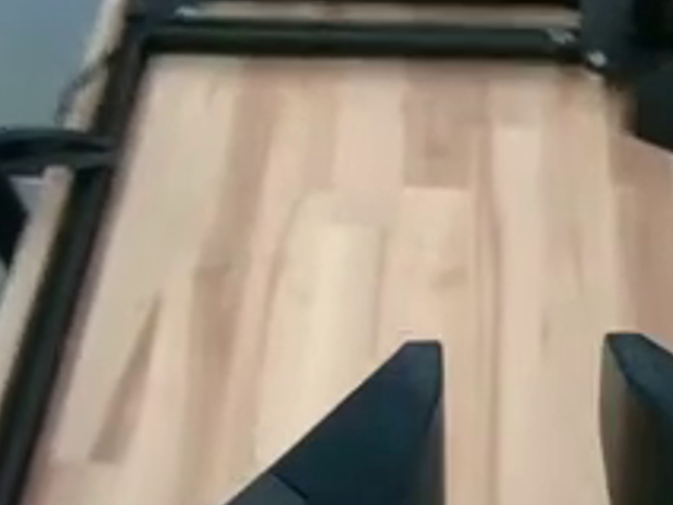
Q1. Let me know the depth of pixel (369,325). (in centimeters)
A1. 60.3

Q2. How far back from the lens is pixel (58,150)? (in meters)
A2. 0.649

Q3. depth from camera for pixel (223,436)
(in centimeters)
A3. 57.2

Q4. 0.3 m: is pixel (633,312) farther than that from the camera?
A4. yes

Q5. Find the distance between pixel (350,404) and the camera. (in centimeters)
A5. 8.9

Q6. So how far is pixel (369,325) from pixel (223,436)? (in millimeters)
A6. 104

